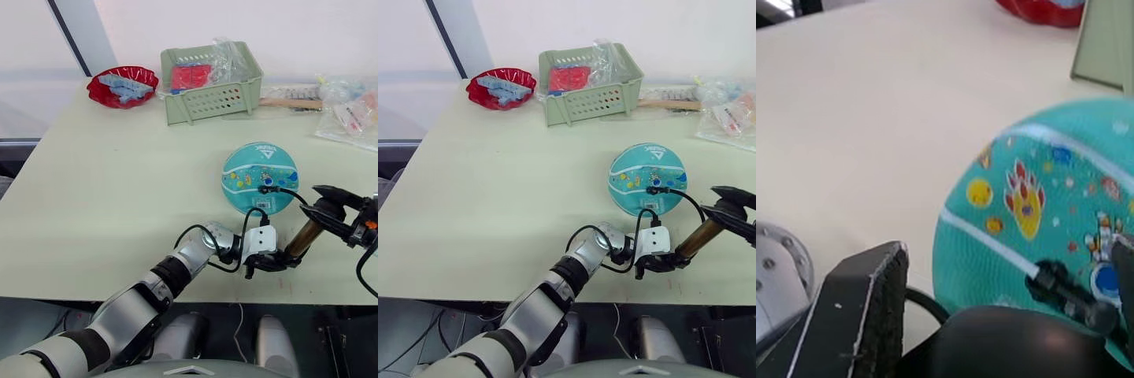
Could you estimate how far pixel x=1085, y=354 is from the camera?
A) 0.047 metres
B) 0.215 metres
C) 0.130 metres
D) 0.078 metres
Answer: D
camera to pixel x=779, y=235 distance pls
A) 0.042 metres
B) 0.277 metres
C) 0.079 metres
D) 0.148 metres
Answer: B
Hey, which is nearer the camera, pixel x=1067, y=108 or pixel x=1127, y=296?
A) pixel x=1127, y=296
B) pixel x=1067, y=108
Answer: A
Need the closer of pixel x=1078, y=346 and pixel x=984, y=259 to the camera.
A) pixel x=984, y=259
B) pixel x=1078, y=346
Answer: B
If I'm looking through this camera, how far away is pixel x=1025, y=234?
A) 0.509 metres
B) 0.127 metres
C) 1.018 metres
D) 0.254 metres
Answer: D
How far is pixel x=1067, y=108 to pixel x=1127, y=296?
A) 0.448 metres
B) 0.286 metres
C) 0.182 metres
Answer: C
